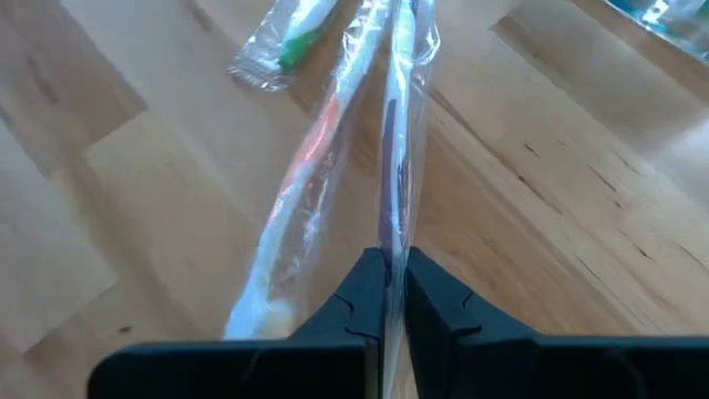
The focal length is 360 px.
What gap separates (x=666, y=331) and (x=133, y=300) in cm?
18.1

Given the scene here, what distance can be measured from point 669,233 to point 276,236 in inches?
5.78

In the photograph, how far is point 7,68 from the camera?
0.14 m

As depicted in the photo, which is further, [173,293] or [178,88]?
[178,88]

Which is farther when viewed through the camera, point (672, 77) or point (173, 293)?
point (672, 77)

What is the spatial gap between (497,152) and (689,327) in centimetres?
9.0

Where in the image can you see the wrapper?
(393, 176)

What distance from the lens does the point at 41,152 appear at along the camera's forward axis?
0.13 metres

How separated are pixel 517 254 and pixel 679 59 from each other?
123 millimetres

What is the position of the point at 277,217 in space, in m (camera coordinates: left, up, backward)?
(0.030, -0.007, -0.127)

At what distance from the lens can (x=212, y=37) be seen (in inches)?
5.82

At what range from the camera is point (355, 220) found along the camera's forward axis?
0.13 metres

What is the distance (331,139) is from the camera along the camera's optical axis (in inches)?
5.35

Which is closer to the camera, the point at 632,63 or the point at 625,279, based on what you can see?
the point at 625,279

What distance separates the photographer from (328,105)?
0.459 feet

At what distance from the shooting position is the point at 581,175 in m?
0.14

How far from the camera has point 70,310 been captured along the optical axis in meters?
0.11

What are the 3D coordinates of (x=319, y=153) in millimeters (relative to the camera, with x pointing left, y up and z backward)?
(16, 17, -134)
